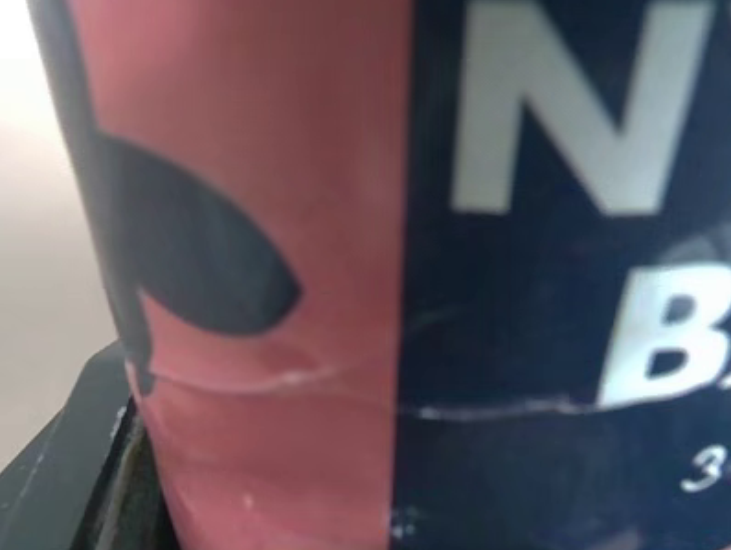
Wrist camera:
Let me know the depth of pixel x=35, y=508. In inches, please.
2.3 in
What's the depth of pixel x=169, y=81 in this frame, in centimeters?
4.3 cm
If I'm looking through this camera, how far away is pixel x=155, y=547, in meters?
0.062 m
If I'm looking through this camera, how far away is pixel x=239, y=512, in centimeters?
5.5 cm
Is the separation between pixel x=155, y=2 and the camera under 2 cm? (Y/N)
N
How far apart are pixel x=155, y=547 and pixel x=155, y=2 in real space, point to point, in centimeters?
4.5 cm
